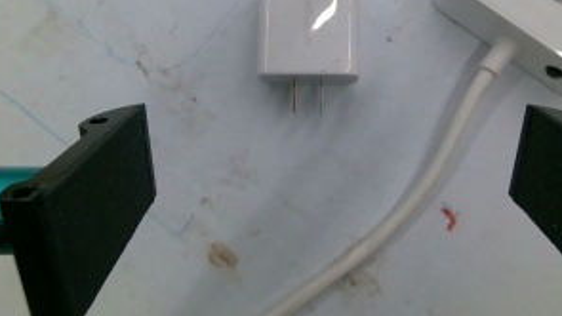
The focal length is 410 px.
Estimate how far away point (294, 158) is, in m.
0.207
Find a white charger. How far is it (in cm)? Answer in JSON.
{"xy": [309, 29], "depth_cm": 18.7}
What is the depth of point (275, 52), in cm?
18.7
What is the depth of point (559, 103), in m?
0.203
